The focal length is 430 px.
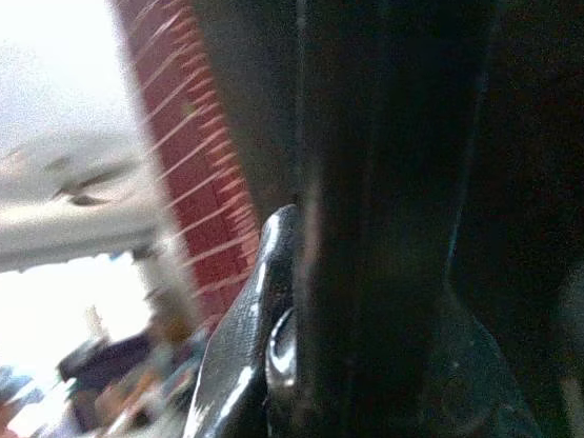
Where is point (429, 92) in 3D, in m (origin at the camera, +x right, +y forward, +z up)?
(0.017, 0.050, 0.015)

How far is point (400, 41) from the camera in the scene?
4.9cm

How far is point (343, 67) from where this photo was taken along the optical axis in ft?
0.166

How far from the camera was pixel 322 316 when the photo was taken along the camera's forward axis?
0.060m

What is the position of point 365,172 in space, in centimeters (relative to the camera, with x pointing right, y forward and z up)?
(0.9, 5.3, 0.6)

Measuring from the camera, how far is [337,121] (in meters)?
0.052

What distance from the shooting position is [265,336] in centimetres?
6.2

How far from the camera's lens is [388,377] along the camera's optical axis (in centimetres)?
6.1

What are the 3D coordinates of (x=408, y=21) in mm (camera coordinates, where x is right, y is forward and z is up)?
(13, 48, 23)

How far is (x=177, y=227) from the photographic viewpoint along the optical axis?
0.680 m

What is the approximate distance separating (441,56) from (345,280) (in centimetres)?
3.1

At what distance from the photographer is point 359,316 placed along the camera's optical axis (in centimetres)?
5.9

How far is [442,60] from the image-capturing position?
5.0 cm
